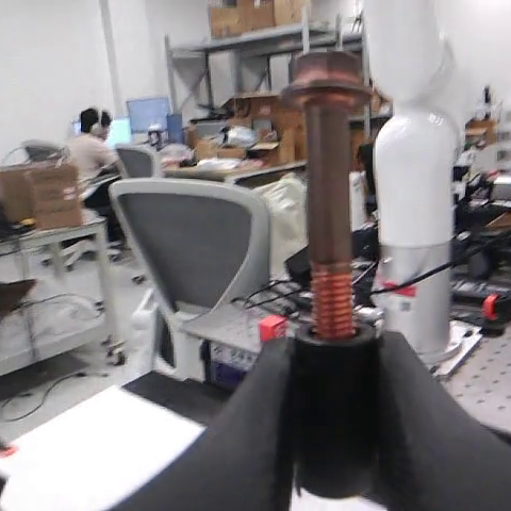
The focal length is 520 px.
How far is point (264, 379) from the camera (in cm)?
10.2
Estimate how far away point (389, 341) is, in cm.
11.2
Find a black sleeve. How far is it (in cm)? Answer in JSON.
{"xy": [333, 458], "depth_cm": 10.2}
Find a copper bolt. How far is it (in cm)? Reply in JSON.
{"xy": [329, 181], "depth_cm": 10.2}
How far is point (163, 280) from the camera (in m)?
1.00
